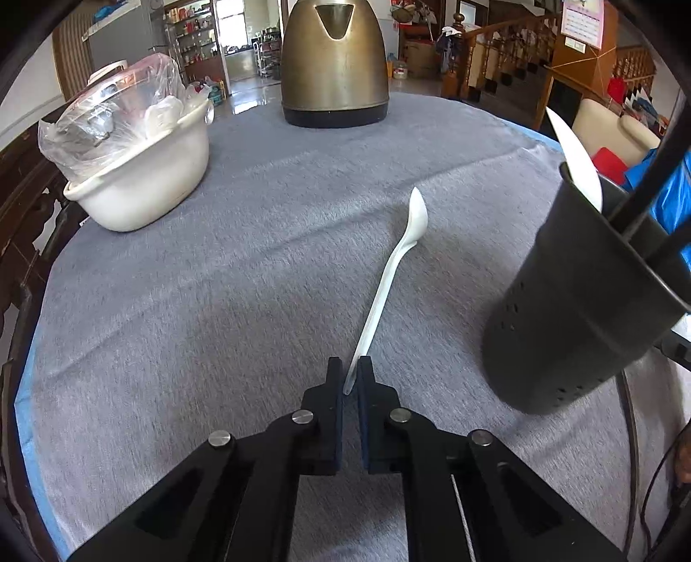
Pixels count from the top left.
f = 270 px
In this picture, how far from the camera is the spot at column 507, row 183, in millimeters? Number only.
231
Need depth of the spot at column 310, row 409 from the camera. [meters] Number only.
0.087
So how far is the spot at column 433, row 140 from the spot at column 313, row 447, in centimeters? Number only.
34.5
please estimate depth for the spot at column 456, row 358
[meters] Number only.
0.132
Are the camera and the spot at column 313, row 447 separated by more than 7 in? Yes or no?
No.
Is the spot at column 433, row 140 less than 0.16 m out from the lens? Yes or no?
No.
